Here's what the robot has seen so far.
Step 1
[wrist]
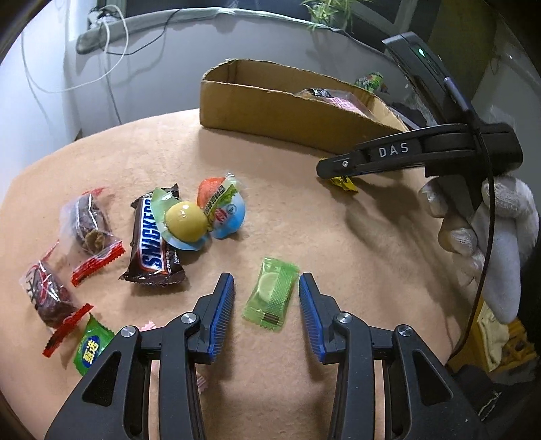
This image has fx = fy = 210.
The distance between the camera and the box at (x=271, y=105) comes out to 19.0 cm.
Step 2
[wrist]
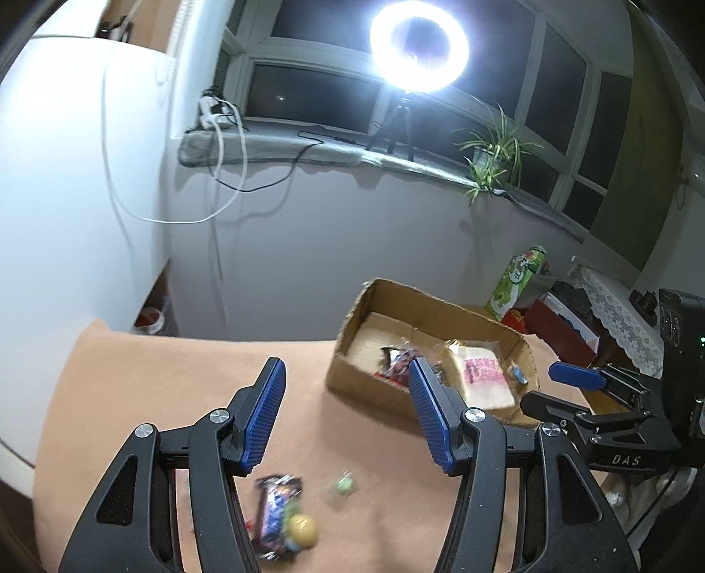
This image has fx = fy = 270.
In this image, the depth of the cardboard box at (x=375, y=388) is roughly 25.5 cm.
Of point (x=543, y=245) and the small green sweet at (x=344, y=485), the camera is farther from point (x=543, y=245).
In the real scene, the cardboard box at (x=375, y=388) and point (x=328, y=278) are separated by 53.7 cm, point to point.
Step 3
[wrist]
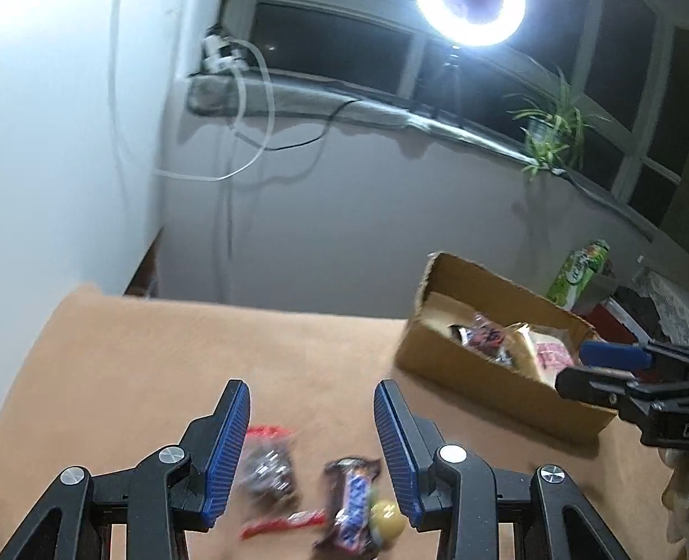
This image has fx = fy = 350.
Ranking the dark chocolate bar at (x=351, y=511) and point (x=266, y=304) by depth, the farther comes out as point (x=266, y=304).
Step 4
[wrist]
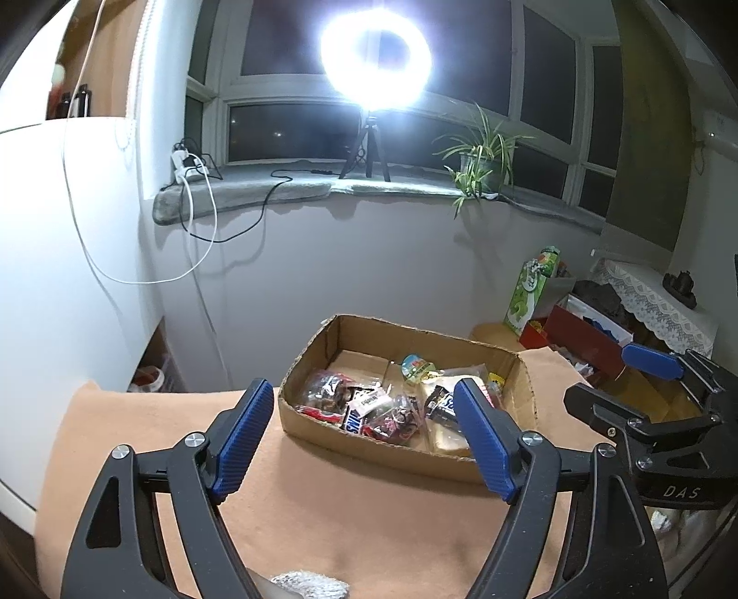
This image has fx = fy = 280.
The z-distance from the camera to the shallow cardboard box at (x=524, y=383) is 29.6 cm.
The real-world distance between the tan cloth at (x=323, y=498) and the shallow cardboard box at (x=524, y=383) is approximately 26.0 cm.
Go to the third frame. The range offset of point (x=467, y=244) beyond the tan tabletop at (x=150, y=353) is 57.5 cm.
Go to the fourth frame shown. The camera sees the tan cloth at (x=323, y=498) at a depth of 22.2 cm.
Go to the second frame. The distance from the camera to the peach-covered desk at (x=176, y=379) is 24.5 cm.
